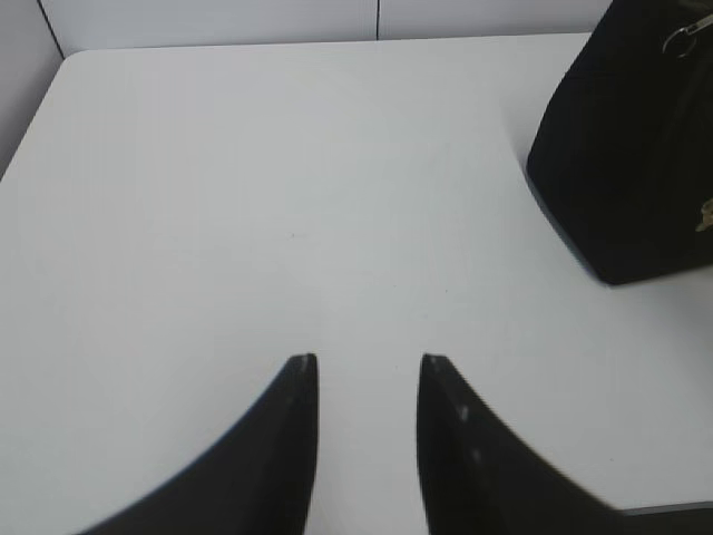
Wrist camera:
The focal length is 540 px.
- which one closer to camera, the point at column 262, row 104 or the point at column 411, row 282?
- The point at column 411, row 282.
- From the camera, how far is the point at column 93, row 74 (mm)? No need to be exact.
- 596 mm.
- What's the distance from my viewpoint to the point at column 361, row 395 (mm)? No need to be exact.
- 338 mm.
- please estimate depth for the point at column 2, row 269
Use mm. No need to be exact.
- 402 mm.
